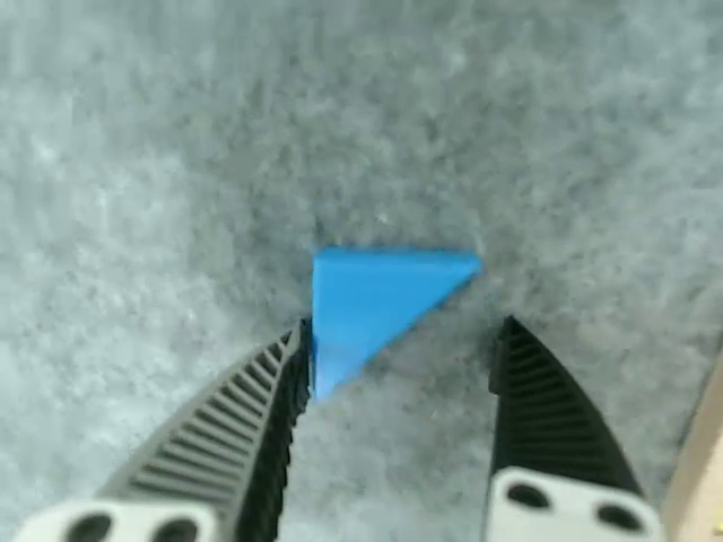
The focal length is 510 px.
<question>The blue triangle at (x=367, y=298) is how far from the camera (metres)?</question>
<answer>0.105m</answer>
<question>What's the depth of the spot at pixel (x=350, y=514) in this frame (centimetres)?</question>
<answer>13.6cm</answer>
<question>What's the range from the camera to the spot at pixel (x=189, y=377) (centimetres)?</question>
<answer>12.2cm</answer>
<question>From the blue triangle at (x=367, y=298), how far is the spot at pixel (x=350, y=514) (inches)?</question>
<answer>2.6in</answer>
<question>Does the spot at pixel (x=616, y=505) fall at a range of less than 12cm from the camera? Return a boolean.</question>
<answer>True</answer>
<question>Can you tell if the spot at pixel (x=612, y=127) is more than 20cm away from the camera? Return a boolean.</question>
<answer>False</answer>
